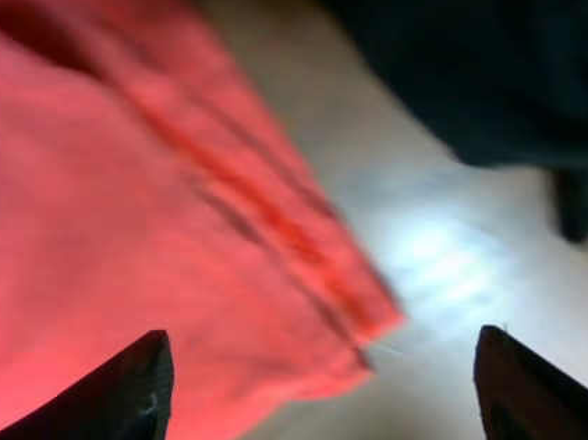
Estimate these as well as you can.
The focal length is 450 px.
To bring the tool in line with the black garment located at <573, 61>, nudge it right.
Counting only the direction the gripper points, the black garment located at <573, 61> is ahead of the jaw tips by 65 mm.
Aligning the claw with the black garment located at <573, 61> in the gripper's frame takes 74 mm to the right and 53 mm up.
